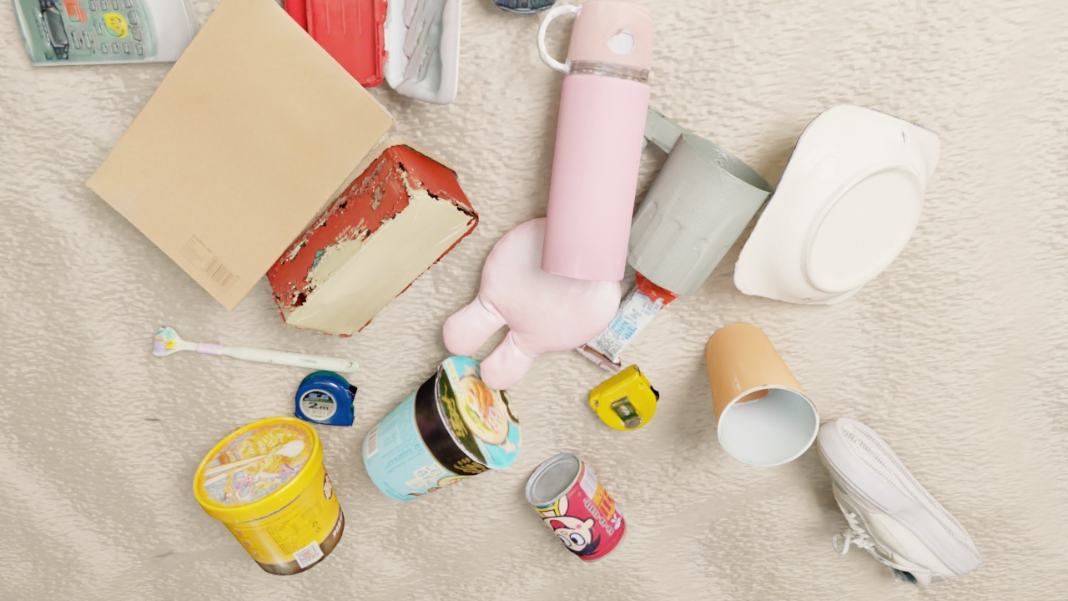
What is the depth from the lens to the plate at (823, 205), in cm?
59.3
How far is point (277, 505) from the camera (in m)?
0.683
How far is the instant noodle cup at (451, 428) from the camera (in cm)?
70.8
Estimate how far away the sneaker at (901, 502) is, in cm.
73.5
